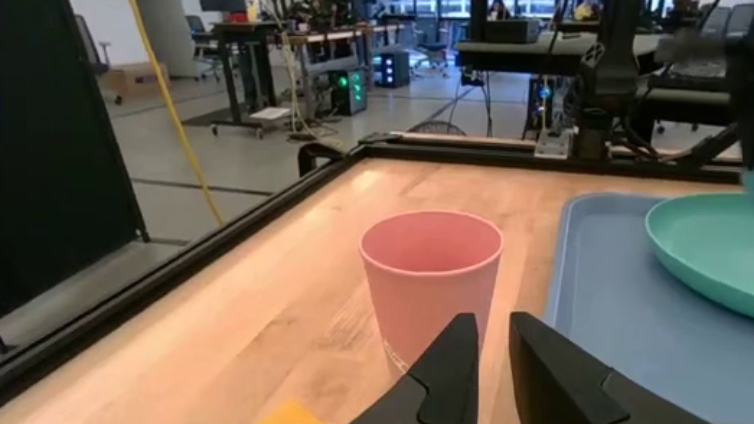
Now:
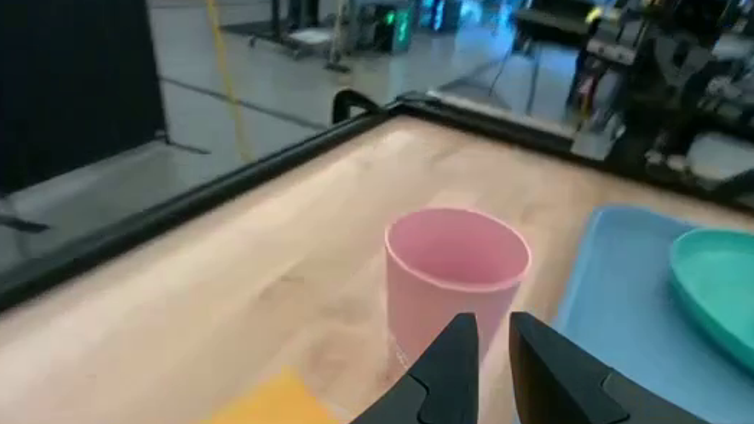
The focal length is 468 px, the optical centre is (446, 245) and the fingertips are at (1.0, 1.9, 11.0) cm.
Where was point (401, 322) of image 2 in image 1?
[391, 324]
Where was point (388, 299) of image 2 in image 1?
[375, 308]
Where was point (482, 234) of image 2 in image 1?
[454, 227]
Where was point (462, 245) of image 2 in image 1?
[437, 244]
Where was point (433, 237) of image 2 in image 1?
[407, 237]
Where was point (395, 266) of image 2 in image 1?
[373, 267]
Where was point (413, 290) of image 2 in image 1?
[394, 287]
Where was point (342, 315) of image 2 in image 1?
[337, 344]
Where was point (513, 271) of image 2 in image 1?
[490, 254]
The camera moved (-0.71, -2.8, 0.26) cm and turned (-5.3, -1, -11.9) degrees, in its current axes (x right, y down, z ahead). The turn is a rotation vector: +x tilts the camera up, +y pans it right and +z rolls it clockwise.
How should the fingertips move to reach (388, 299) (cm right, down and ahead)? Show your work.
Same point in image 1: (375, 308)
Lens distortion: small
With the camera's turn undone = (375, 308) rotated by (5.3, 1, 11.9) degrees = (377, 250)
Parallax in y = 250 - 299 = -49 px
Pixels from centre = 250 - 245 = 5 px
Depth = (focal length × move down - pixels from centre × move ahead) / parallax = (468 × (-2.8) - 5 × 0.26) / (-49) = (-1310.4 - 1.3) / (-49) = -1311.7 / (-49) = 26.8 cm
Right of the camera = (x - centre x) × depth / focal length = (388 - 446) × 26.8 / 468 = -3.3 cm
Down from the camera = (y - centre y) × depth / focal length = (299 - 245) × 26.8 / 468 = 3.1 cm
From the fingertips = (right, down, depth) - fingertips = (-3.3, 3.1, 26.8) - (1.0, 1.9, 11.0) = (-4.3, 1.2, 15.8) cm
If I closed now, would that point be between the fingertips? no
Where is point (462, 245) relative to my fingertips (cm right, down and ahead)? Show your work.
Same point in image 1: (437, 244)
Lens distortion: small
With the camera's turn undone = (437, 244) rotated by (5.3, 1, 11.9) degrees = (450, 200)
Parallax in y = 200 - 245 = -45 px
Pixels from centre = 200 - 245 = -45 px
Depth = (focal length × move down - pixels from centre × move ahead) / parallax = (468 × (-2.8) - (-45) × 0.26) / (-45) = (-1310.4 - (-11.7)) / (-45) = -1298.7 / (-45) = 28.9 cm
Right of the camera = (x - centre x) × depth / focal length = (462 - 446) × 28.9 / 468 = 1.0 cm
Down from the camera = (y - centre y) × depth / focal length = (245 - 245) × 28.9 / 468 = 0.0 cm
From the fingertips = (right, down, depth) - fingertips = (1.0, 0.0, 28.9) - (1.0, 1.9, 11.0) = (0.0, -1.9, 17.9) cm
If I closed now, would that point be between the fingertips? no
